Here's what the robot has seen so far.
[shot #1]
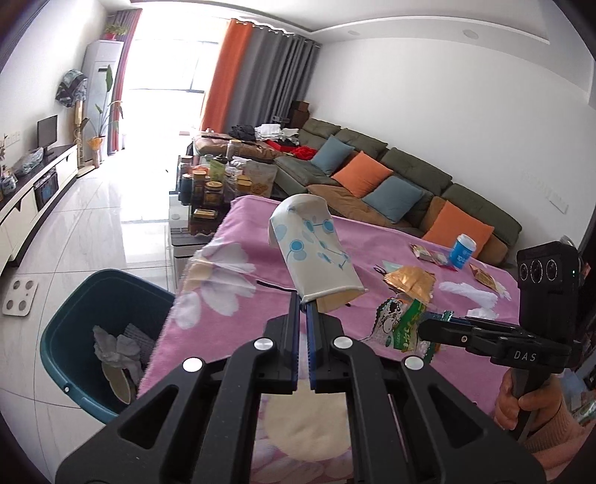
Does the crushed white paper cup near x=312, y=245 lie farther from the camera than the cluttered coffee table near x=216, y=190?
Nope.
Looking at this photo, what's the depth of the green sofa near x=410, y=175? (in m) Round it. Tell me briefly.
1.7 metres.
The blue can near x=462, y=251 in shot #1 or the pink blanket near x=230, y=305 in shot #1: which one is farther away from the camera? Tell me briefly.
The blue can, by depth.
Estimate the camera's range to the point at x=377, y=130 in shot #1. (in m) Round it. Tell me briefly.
2.2 metres from the camera.
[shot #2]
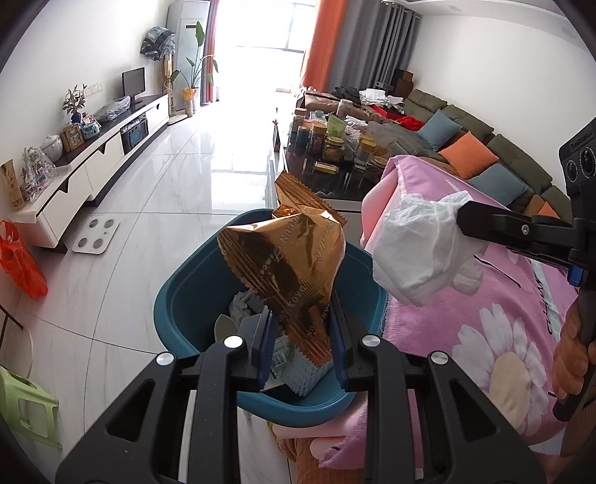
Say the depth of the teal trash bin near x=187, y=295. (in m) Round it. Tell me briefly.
Roughly 0.2 metres from the viewpoint.
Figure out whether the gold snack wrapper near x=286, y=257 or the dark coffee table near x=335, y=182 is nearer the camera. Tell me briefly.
Should be the gold snack wrapper.
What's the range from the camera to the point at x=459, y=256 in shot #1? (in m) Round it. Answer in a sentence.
That's 0.5 metres.
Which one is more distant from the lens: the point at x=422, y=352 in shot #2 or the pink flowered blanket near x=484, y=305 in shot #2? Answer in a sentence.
The more distant is the pink flowered blanket near x=484, y=305 in shot #2.
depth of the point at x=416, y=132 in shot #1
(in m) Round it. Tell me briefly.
Estimated at 1.8 metres.
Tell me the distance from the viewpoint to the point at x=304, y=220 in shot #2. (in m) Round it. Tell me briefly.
Depth: 0.1 metres.
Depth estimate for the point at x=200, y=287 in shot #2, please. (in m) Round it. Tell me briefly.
Around 0.2 metres.
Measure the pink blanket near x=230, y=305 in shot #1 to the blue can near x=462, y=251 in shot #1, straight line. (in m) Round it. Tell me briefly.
Somewhere around 0.5 metres.
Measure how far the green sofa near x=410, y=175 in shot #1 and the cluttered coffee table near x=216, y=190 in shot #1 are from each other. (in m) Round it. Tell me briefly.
About 1.5 metres, straight-line.
